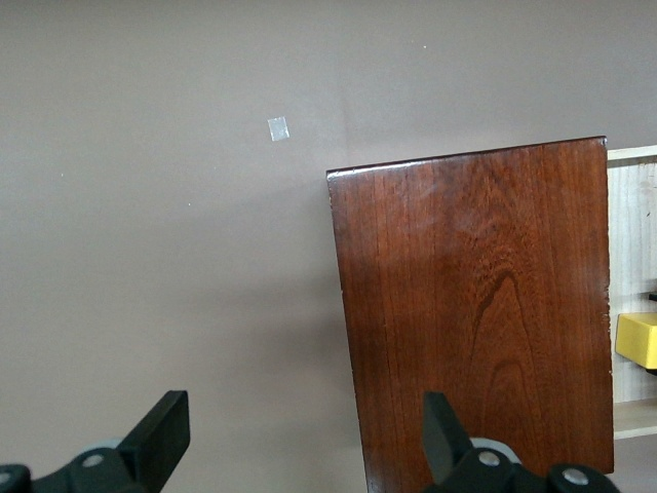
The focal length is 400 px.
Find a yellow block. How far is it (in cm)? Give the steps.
Position in the image: (638, 328)
Endpoints: (636, 313), (636, 363)
Apparent size = 363 - 313 = 50 px
Actual size: about 5.7 cm
Depth = focal length * actual size / apparent size = 400 * 5.7 / 50 = 45.6 cm
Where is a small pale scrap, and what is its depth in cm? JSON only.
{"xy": [279, 130], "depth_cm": 55.6}
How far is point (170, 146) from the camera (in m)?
0.557
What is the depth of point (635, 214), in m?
0.462
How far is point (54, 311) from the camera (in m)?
0.590
